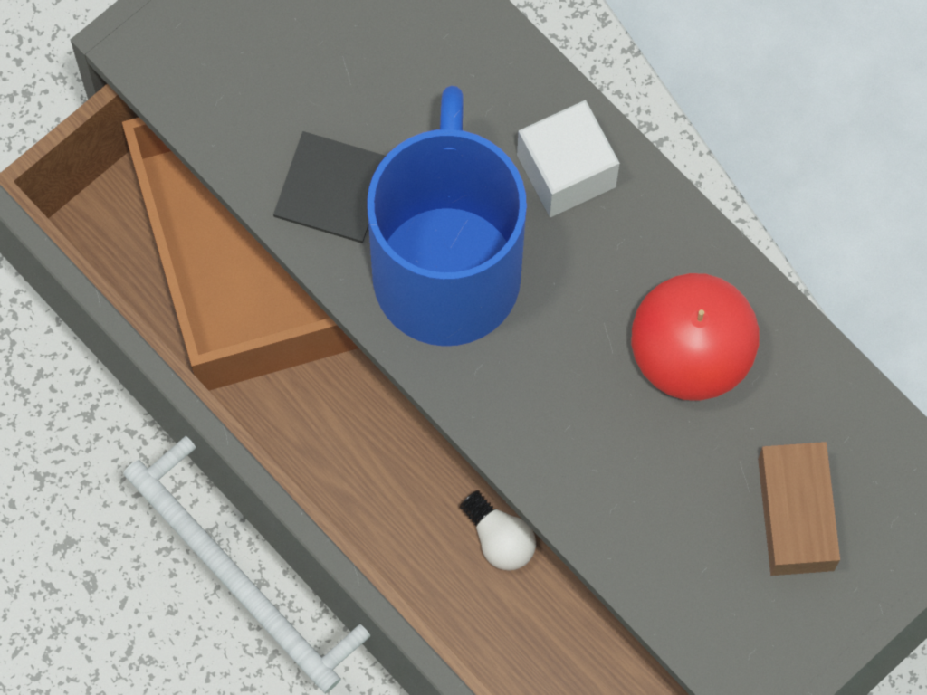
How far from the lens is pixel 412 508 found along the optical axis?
1.56 m

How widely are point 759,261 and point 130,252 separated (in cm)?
33.7

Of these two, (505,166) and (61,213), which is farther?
(61,213)

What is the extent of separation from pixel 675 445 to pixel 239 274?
269mm

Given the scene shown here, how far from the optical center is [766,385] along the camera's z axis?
147.0 centimetres

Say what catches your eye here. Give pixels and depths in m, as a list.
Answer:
- block [568, 158]: 1.465 m

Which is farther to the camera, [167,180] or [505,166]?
[167,180]

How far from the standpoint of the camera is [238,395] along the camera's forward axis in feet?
5.18

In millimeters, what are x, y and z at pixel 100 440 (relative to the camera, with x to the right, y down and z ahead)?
(-201, 51, 1699)

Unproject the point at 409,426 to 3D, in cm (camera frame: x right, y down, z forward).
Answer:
(-2.8, 4.1, 157.4)

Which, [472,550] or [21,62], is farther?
[21,62]

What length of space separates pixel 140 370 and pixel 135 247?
0.439 feet

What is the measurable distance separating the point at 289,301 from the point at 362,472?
0.10m

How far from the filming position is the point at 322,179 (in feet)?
4.91

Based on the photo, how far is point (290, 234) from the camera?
1491mm

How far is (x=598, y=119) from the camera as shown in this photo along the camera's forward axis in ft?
4.95

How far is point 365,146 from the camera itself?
59.25 inches

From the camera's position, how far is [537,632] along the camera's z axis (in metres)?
1.54
